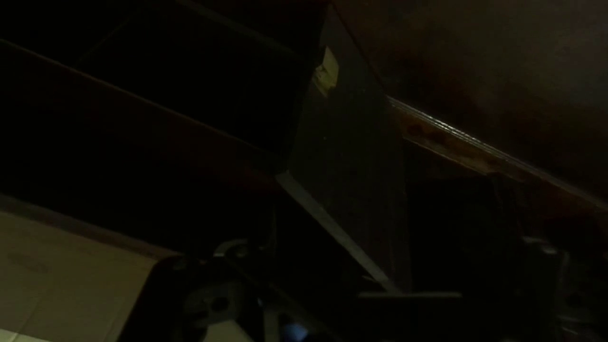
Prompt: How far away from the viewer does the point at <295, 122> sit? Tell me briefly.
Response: In camera coordinates, the point at <295, 122> has a depth of 18.9 cm.

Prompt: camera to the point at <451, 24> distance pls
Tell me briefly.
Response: The point at <451, 24> has a depth from the camera of 32.5 cm.

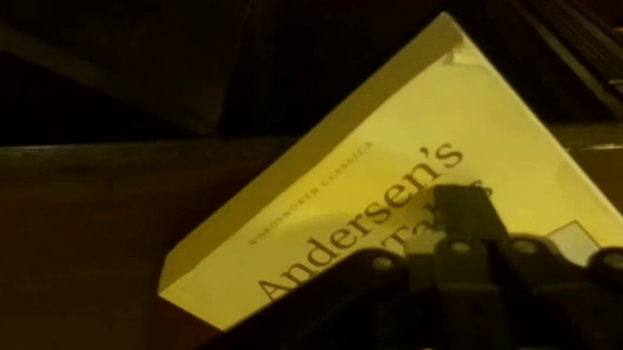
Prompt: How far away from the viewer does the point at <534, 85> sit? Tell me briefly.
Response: In camera coordinates, the point at <534, 85> has a depth of 26.4 cm.

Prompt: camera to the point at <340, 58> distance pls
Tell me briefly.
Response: The point at <340, 58> has a depth from the camera of 43.4 cm.

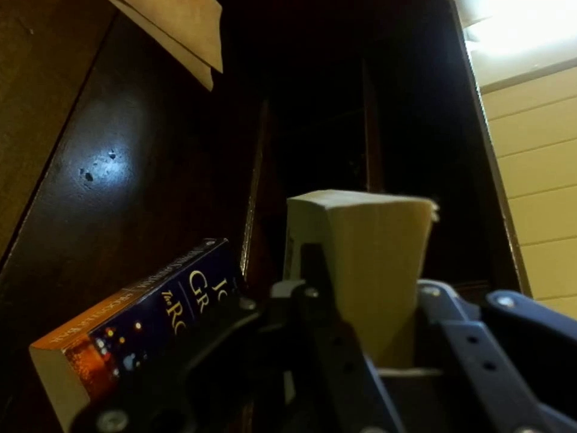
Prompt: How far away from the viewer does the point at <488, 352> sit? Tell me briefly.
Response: In camera coordinates, the point at <488, 352> has a depth of 9.5 cm.

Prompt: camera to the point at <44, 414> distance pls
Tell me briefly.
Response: The point at <44, 414> has a depth from the camera of 24.4 cm.

